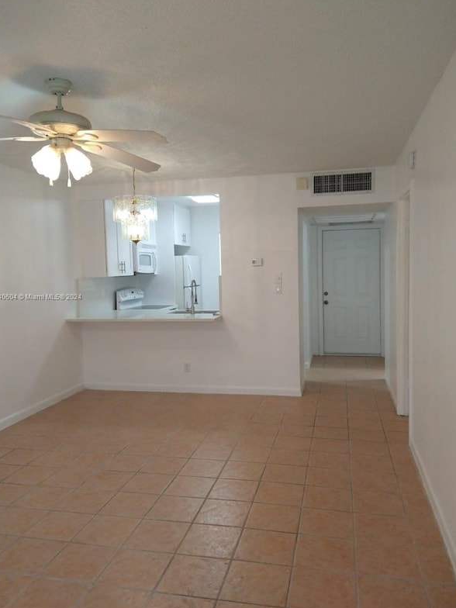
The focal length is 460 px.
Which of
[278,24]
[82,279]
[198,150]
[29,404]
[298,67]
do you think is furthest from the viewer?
[82,279]

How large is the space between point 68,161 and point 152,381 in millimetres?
3293

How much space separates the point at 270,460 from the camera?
3.35 metres

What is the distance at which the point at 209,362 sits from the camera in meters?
5.17

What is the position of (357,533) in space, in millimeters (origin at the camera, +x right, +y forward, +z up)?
(678, 2413, -1207)

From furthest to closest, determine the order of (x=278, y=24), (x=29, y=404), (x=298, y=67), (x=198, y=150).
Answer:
(x=29, y=404) > (x=198, y=150) > (x=298, y=67) > (x=278, y=24)

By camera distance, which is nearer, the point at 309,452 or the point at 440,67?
the point at 440,67

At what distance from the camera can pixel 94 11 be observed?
1.76 meters

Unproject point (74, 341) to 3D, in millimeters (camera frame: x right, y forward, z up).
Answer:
(-1778, 5279, -433)

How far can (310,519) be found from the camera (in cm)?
255

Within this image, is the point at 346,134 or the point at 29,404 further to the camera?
the point at 29,404

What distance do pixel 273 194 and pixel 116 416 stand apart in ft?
9.14

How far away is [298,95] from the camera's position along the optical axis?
8.62 feet

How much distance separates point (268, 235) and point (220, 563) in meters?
3.38

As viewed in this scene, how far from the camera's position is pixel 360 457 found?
3343 mm

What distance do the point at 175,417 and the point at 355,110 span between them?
3060 millimetres

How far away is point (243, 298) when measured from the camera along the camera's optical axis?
5019mm

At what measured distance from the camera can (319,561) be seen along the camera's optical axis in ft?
7.22

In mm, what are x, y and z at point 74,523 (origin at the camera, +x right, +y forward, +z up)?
(-862, 2574, -1230)

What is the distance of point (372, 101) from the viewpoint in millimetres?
2741

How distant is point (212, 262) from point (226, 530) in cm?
534

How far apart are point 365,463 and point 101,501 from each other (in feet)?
5.94

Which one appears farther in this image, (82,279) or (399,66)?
(82,279)
